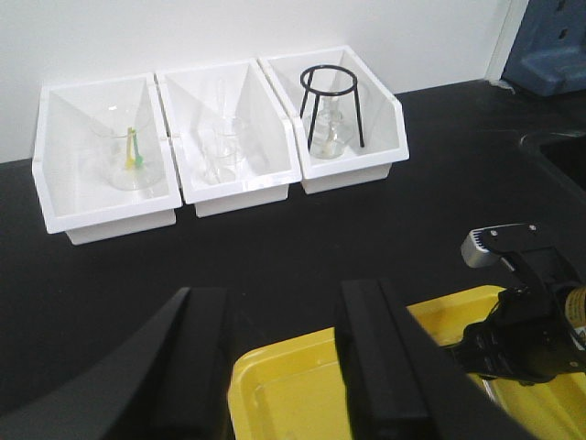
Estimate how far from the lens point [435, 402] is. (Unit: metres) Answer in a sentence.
Measured from the camera, point [435, 402] is 0.071 m away.

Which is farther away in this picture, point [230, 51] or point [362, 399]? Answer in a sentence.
For point [230, 51] versus point [362, 399], the deeper object is point [230, 51].

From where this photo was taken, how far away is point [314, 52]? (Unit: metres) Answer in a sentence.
Point [314, 52] sits 0.734 m from the camera.

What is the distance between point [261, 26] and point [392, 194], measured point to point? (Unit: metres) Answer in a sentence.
Measured in 3D, the distance from point [261, 26] to point [392, 194] is 0.319 m.

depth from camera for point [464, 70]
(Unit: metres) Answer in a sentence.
Measured from the camera, point [464, 70] is 0.862 m away.

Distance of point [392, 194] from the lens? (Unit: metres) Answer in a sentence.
Relative to the camera, point [392, 194] sits at a depth of 0.653 m.

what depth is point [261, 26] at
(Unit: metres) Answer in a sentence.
The distance from the camera to point [261, 26] is 0.682 m.

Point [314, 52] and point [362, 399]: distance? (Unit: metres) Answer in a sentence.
Point [314, 52] and point [362, 399] sit about 0.709 m from each other.

